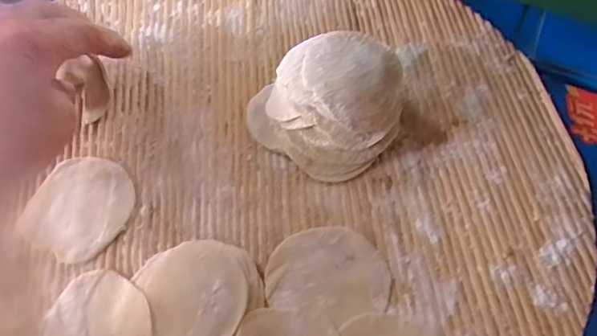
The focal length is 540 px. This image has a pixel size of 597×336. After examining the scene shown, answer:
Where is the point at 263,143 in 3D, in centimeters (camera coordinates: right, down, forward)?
(-2.1, -1.5, 32.7)

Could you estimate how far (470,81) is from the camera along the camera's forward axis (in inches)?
13.85

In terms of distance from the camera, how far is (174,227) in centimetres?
30.0

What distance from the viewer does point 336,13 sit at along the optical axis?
38.4 cm

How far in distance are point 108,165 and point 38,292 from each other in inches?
3.15

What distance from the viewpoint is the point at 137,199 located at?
308mm

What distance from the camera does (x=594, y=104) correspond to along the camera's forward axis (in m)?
0.352

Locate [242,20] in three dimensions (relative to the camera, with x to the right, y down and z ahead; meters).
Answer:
(-0.040, -0.105, 0.381)

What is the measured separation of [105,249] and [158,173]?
5.3 cm

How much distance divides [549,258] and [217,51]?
242mm

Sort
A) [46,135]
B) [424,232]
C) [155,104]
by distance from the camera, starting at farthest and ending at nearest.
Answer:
[155,104]
[424,232]
[46,135]

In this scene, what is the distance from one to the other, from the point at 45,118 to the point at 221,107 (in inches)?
4.26

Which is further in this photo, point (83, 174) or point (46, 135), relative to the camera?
point (83, 174)

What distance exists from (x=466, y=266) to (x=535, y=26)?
0.700ft

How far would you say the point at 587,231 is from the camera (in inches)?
11.72

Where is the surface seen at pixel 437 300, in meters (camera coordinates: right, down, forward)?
(0.072, 0.069, 0.278)

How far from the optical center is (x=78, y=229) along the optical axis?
0.983 feet

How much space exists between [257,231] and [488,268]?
12.6 cm

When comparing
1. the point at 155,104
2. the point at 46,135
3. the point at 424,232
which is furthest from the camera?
the point at 155,104

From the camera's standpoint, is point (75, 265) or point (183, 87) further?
point (183, 87)

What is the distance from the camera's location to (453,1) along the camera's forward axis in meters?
0.389

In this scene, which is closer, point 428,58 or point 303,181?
point 303,181

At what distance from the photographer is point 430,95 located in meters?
0.347
